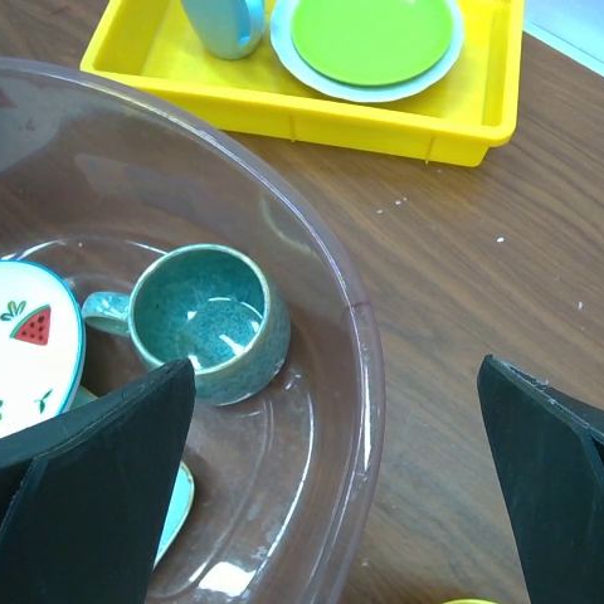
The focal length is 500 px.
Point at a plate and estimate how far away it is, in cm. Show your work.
Position in the image: (373, 43)
Opposite edges: (295, 42), (449, 42)
Span in the image = 449 - 295 = 154 px
Physical span ≈ 14.2 cm
Depth = focal length * physical span / span in the image = 500 * 14.2 / 154 = 46.1 cm
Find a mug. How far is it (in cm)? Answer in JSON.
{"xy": [205, 307], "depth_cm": 39.5}
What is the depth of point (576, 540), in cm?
8.9
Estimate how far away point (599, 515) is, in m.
0.080
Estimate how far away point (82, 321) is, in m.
0.344
